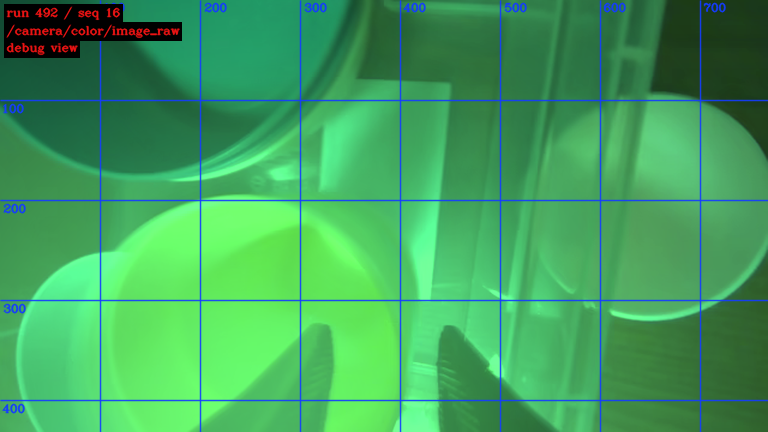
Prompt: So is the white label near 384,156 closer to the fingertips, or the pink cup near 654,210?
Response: white label

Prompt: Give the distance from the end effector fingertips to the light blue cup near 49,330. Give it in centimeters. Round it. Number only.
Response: 20

